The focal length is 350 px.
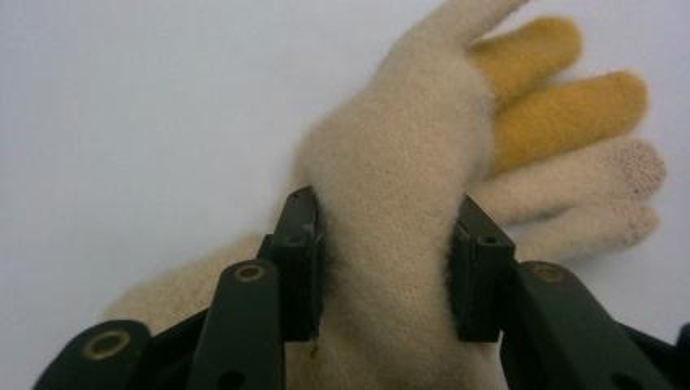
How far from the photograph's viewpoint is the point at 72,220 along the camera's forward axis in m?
0.121

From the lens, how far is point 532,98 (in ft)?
0.365

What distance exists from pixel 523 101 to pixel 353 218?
69 mm

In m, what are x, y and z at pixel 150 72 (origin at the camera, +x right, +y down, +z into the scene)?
(-0.081, -0.052, 0.147)

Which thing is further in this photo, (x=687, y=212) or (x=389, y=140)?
(x=687, y=212)

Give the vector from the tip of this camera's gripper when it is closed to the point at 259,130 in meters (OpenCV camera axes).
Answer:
(-0.041, -0.033, 0.020)

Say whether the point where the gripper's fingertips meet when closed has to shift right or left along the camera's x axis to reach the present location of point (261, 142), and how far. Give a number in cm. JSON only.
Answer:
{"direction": "left", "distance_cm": 3.9}

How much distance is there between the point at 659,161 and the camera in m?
0.103

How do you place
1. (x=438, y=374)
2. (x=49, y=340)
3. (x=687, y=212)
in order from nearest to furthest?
(x=438, y=374)
(x=49, y=340)
(x=687, y=212)

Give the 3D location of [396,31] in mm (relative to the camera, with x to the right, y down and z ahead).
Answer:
(23, -71, 152)

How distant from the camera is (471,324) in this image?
75 mm

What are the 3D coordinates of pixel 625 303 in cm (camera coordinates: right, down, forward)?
(9.4, 3.6, 11.7)

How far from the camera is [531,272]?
0.070m

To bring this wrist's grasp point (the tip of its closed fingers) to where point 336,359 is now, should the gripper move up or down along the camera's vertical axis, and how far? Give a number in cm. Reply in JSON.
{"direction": "down", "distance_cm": 3.3}

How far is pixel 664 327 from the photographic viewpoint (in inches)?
4.44

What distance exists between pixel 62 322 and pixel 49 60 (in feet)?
0.380

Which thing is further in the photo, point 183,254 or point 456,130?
point 183,254

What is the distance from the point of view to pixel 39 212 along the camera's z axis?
12.2cm

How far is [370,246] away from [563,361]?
4.3 centimetres

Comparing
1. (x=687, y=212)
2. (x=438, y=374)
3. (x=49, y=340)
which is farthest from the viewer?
(x=687, y=212)

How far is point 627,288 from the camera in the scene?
0.119 m

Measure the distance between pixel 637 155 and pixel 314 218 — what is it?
97mm

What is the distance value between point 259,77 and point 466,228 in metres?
0.105

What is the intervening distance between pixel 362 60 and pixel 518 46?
0.060 metres

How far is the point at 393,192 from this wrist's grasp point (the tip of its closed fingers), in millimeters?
30

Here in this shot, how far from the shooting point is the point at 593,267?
0.362 ft

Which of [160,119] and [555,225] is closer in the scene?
[555,225]
